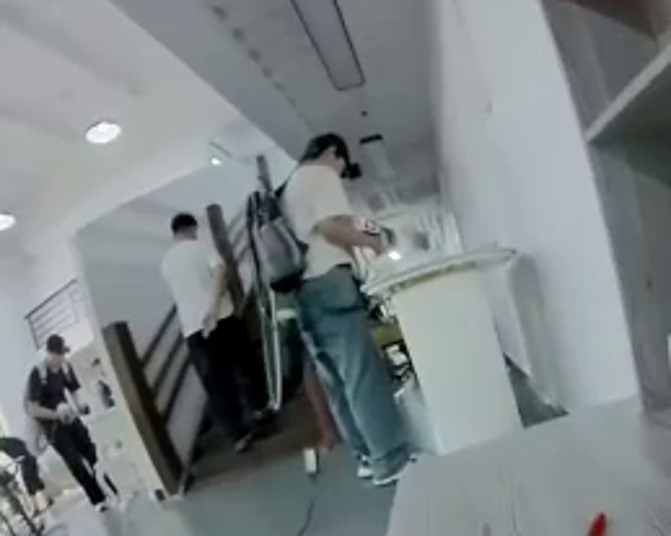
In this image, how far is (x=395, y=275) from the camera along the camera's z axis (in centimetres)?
113.9

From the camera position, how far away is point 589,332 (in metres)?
0.869

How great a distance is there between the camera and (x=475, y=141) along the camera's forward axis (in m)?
1.903

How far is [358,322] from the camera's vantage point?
1586mm

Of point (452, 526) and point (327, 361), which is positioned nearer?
point (452, 526)

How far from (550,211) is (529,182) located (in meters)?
0.195

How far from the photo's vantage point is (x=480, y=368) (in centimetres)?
109.2

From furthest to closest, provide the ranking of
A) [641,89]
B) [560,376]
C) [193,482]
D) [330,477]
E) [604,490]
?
[193,482]
[330,477]
[560,376]
[641,89]
[604,490]

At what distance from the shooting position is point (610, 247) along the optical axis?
0.376 m

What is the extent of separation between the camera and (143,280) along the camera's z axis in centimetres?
359.2

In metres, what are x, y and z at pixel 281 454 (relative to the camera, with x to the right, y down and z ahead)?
(-0.442, 1.237, 2.616)

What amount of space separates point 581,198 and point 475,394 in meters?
0.643

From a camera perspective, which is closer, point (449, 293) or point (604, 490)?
point (604, 490)

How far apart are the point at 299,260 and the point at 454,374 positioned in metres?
0.748

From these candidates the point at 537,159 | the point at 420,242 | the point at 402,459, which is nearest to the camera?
the point at 537,159

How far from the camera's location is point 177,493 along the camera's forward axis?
2697 millimetres

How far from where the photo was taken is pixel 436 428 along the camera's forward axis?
1156 mm

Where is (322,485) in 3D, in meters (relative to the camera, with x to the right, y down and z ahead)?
(-0.124, 1.033, 1.780)

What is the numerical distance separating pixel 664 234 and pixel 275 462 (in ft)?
8.772

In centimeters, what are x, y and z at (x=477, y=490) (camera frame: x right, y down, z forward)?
(13.0, 21.7, 32.5)

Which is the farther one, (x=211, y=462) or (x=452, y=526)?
(x=211, y=462)

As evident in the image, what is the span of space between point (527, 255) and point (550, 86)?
28.52 inches

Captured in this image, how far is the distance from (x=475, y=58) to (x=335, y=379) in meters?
1.396
